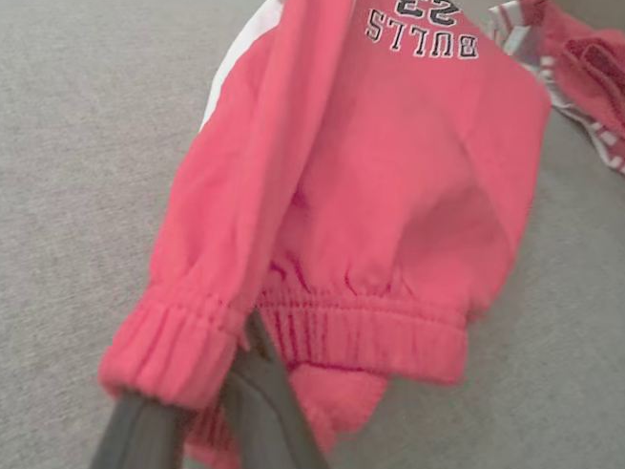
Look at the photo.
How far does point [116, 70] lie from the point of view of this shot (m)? Approximately 0.229 m.
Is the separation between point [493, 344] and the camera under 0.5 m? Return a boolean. True
